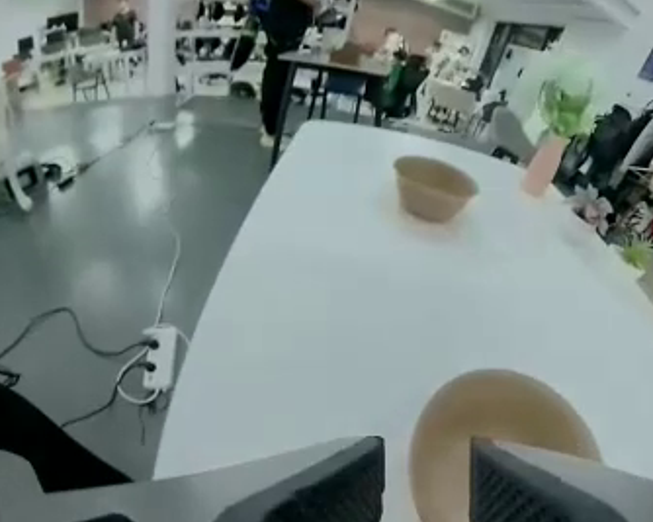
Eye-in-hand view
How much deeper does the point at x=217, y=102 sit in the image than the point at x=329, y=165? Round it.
303cm
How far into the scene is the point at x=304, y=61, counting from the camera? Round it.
167cm
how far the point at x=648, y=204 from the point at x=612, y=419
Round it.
364cm
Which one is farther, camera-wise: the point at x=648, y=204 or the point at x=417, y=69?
The point at x=417, y=69
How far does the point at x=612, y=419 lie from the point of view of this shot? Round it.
16cm
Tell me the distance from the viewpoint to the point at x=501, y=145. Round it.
131cm
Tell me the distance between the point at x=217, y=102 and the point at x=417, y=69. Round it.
240cm
